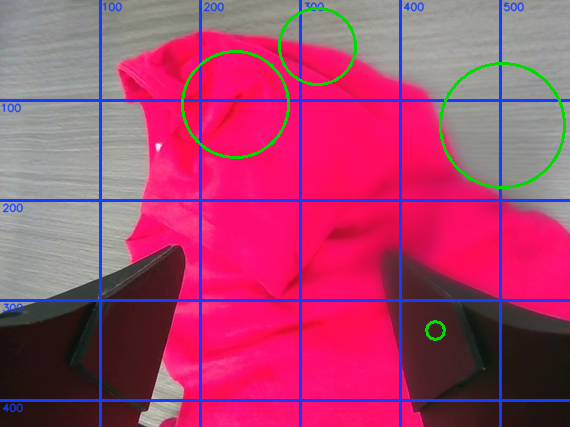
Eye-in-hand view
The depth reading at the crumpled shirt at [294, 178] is 0.262 m.
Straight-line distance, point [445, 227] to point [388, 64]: 0.131 m.
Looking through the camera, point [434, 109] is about 0.240 m away.
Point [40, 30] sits 0.393 m from the camera.
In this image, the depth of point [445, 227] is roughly 0.194 m.
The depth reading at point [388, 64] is 0.252 m.
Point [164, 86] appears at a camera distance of 0.262 m.
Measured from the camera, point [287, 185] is 0.265 m away.
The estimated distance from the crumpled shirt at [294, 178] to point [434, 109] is 0.110 m.
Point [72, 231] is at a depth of 0.370 m.
